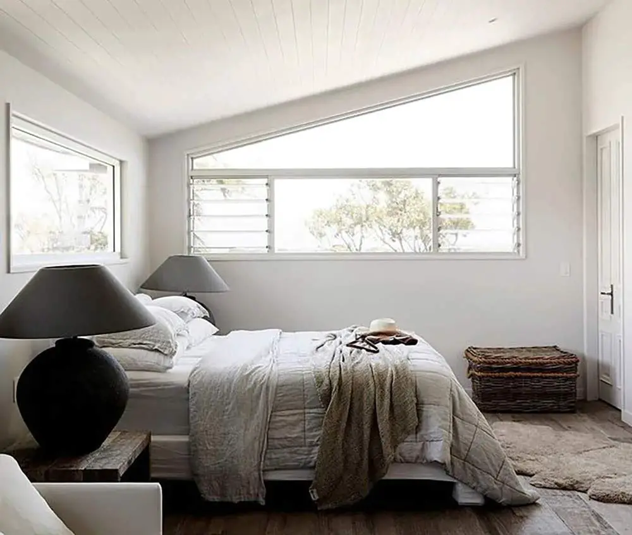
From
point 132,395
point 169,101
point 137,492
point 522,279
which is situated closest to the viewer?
point 137,492

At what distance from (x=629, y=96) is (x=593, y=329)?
2001mm

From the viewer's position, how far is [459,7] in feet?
15.4

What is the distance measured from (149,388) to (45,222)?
124cm

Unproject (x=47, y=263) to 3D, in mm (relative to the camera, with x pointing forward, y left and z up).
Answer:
(4117, 1527, 22)

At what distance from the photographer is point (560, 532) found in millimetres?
3281

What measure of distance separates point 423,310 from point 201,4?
3577 millimetres

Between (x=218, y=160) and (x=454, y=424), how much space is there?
366cm

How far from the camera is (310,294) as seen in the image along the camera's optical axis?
6.31m

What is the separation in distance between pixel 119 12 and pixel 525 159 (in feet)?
13.2

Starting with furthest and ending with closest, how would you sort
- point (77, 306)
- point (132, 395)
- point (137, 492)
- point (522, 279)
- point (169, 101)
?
point (522, 279)
point (169, 101)
point (132, 395)
point (77, 306)
point (137, 492)

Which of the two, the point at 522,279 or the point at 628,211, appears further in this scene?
the point at 522,279

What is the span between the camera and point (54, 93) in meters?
4.15

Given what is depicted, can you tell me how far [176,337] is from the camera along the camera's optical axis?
4352mm

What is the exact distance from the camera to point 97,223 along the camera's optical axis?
5.20 metres

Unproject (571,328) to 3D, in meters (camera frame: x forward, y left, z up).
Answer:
(6.26, -2.21, -0.53)

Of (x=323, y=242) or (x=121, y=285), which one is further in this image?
(x=323, y=242)

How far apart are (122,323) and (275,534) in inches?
48.1

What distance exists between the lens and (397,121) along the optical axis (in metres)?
6.35

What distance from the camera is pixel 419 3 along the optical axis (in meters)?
4.41

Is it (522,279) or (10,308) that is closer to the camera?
(10,308)

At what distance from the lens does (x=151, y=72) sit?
4367mm

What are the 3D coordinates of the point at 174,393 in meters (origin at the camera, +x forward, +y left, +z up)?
(3.77, 0.73, -0.66)
